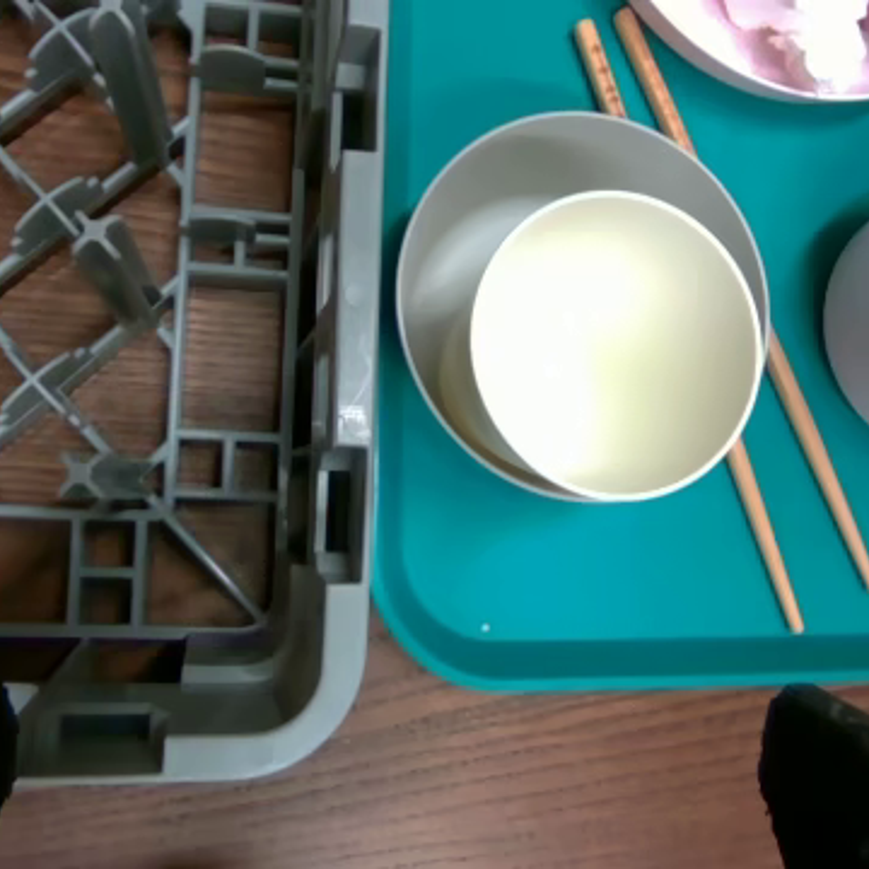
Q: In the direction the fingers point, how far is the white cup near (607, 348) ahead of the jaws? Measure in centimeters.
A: 11.4
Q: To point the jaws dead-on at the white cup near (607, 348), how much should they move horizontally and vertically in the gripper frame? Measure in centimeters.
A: 5.4 to the right, 0.6 up
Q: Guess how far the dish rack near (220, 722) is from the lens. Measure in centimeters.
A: 16.8
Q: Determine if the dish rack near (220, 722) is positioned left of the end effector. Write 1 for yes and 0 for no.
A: 1
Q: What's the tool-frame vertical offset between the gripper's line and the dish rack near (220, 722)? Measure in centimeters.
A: 5.7 down
